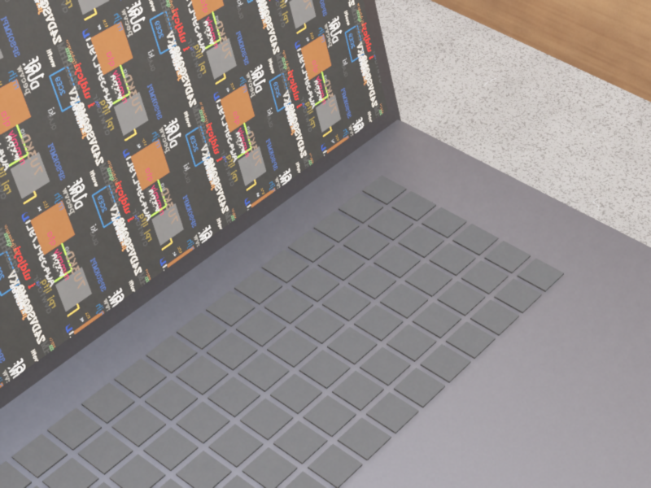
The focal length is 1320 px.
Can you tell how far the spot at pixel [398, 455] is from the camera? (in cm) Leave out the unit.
54.7
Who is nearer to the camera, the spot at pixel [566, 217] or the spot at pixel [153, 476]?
spot at pixel [153, 476]
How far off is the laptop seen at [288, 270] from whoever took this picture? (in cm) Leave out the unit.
62.8
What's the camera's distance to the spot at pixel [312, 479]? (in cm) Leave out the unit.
53.6
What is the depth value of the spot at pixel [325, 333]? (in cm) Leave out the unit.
59.7
